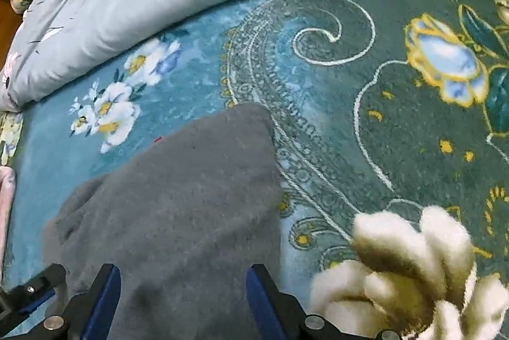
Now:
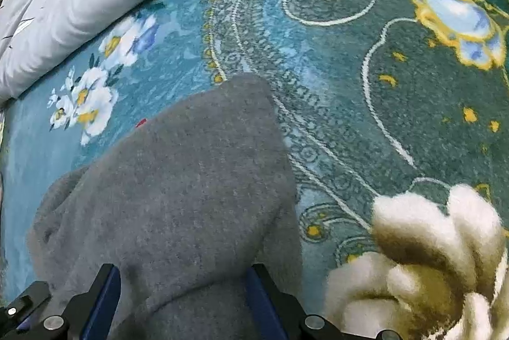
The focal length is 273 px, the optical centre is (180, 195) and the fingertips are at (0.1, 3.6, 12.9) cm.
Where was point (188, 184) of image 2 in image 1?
[191, 191]
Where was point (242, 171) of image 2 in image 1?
[236, 182]
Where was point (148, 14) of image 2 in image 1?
[173, 39]
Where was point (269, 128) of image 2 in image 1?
[262, 149]
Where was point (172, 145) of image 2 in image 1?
[181, 158]
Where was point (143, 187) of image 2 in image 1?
[154, 192]
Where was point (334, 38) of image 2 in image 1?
[333, 77]
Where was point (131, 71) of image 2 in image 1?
[153, 90]
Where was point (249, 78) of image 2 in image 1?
[251, 106]
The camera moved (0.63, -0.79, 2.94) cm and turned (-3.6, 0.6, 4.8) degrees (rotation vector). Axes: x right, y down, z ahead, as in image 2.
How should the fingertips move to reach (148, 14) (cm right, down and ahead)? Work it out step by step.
Same point in image 1: (173, 39)
Lens distortion: too large to triangulate
Estimated depth: about 24.3 cm
Right of the camera: about -3.4 cm
Down from the camera: about -19.1 cm
From the fingertips = (right, down, depth) - fingertips = (-3.4, -19.1, 24.3) - (0.1, 3.6, 12.9) = (-3.5, -22.7, 11.4) cm
If I closed now, would that point be between the fingertips? no
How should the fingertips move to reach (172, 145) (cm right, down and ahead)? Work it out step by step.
Same point in image 1: (181, 158)
Lens distortion: small
Corrected for the turn = (181, 158) rotated by (3.6, -0.6, -4.8) degrees = (174, 141)
Parallax in y = 141 - 145 = -4 px, too small to triangulate
Estimated depth: about 16.2 cm
Right of the camera = (x - centre x) * depth / focal length = (172 - 180) * 16.2 / 273 = -0.5 cm
Down from the camera = (y - centre y) * depth / focal length = (145 - 195) * 16.2 / 273 = -3.0 cm
From the fingertips = (right, down, depth) - fingertips = (-0.5, -3.0, 16.2) - (0.1, 3.6, 12.9) = (-0.6, -6.6, 3.3) cm
If I closed now, would that point be between the fingertips? no
